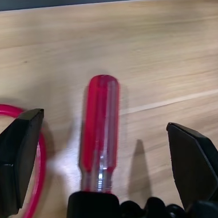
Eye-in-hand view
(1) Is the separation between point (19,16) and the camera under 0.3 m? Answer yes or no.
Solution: Yes.
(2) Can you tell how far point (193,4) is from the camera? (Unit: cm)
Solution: 20.4 cm, roughly.
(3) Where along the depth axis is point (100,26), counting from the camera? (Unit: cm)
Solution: About 18.2 cm.
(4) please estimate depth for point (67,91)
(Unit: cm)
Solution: Somewhere near 16.0 cm.
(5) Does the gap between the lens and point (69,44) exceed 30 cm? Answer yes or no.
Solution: No.
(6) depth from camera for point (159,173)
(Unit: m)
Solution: Depth: 0.150 m.
